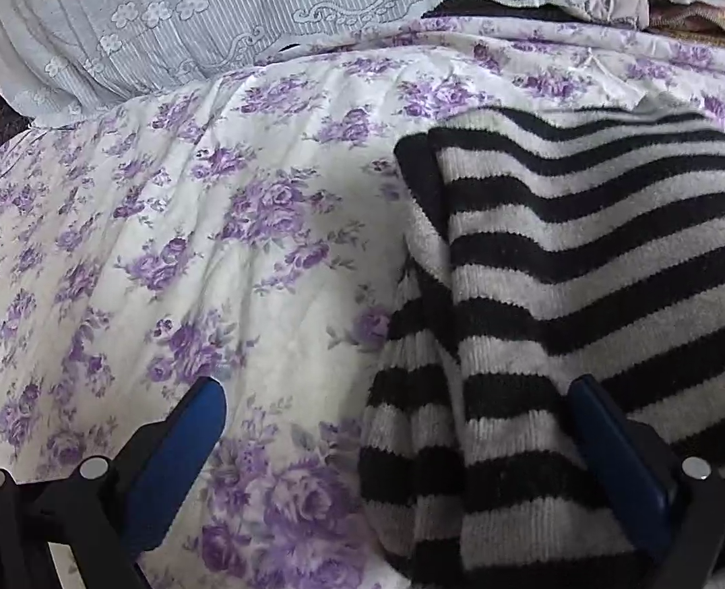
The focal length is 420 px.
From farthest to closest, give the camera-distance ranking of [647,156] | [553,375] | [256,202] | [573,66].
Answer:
[573,66] > [256,202] > [647,156] > [553,375]

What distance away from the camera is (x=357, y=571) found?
4.13 inches

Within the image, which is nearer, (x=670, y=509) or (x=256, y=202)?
(x=670, y=509)

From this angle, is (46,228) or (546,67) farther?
(46,228)

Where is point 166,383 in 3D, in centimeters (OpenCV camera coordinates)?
(-8.8, 4.1, 16.8)

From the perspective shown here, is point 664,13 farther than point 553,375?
Yes

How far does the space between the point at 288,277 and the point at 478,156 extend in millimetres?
101

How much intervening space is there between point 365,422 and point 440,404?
0.027m

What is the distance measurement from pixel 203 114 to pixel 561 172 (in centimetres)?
33.5

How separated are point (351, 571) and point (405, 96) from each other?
0.302m

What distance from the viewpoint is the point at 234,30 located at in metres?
0.460

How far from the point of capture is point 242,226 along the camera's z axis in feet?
0.750

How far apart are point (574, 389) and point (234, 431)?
0.375 ft

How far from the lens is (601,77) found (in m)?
0.265

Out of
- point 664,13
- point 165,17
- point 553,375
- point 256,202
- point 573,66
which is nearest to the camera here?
point 553,375

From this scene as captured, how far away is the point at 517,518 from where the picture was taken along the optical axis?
8.4 cm

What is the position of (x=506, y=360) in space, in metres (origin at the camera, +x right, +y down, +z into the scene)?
(0.040, 0.019, 0.110)

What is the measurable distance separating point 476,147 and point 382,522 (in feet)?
0.461

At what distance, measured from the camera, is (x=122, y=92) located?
1.747 feet

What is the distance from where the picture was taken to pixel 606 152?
0.516ft

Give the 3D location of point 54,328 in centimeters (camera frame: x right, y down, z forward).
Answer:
(-19.9, 2.6, 21.2)

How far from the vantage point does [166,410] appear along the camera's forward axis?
0.159 m

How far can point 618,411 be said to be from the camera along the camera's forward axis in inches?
3.27
